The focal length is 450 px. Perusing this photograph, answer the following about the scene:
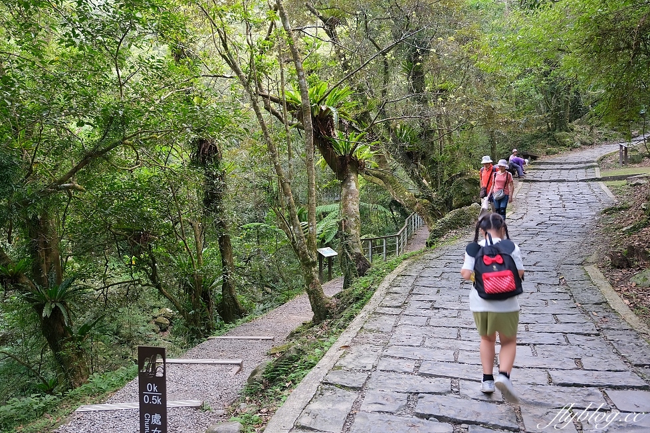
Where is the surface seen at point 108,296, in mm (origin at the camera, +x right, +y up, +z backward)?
(-5243, -1939, -10850)

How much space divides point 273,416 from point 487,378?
5.95 feet

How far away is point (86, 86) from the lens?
6262 millimetres

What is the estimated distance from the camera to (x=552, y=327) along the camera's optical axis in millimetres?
5385

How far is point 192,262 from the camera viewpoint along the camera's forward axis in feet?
36.0

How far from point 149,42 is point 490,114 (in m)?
9.28

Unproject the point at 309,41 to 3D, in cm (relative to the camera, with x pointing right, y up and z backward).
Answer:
(-27, 304, -780)

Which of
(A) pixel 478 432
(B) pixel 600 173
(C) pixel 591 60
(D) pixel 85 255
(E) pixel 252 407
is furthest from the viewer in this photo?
(B) pixel 600 173

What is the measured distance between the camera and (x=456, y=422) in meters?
3.45

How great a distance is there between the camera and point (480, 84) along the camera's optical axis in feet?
44.5

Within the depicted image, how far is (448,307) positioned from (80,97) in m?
5.90

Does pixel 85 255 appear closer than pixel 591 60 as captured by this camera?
No

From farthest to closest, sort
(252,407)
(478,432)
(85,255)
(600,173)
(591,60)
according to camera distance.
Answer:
(600,173), (85,255), (591,60), (252,407), (478,432)

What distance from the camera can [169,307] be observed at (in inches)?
637

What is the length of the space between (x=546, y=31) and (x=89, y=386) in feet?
34.0

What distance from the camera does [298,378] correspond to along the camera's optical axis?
179 inches

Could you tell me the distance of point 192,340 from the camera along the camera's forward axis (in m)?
11.2

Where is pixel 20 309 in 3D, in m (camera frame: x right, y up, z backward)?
(-6.31, -1.92, -9.25)

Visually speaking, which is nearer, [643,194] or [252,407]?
[252,407]

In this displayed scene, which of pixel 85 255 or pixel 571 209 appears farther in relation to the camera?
pixel 571 209

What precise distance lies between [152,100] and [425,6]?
7.25 m

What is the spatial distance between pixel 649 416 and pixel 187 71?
25.1 feet

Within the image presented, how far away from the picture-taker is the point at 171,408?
5221 millimetres
